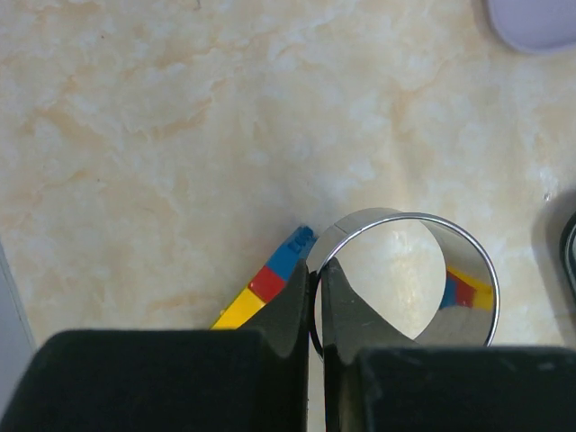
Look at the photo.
Of the spot at (x=443, y=319) and the spot at (x=425, y=289), the shallower in depth is the spot at (x=443, y=319).
Of the spot at (x=548, y=245) and the spot at (x=160, y=207), the shallower in depth is the spot at (x=548, y=245).
The vector from the spot at (x=160, y=207) to the spot at (x=548, y=245) has a length of 30.5 centimetres.
